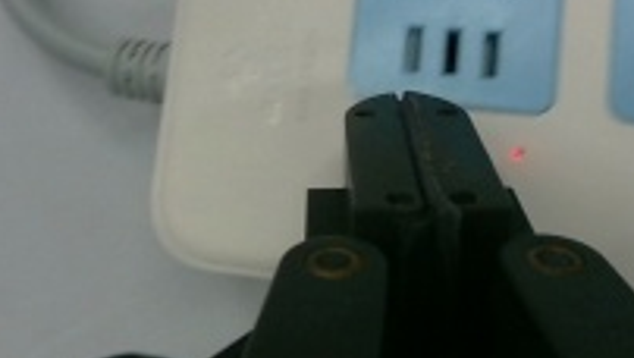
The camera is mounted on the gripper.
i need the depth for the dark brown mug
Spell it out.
no dark brown mug in view
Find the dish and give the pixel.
can't see any dish
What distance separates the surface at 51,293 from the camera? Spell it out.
six inches
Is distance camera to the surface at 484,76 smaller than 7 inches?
yep
